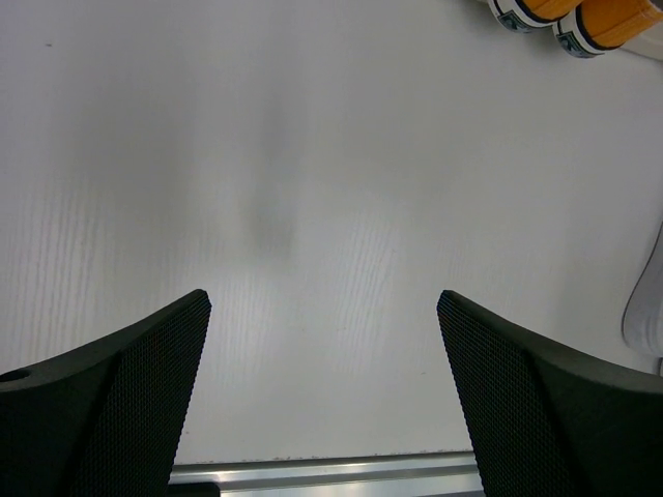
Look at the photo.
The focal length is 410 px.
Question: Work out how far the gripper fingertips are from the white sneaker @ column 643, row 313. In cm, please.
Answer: 43.6 centimetres

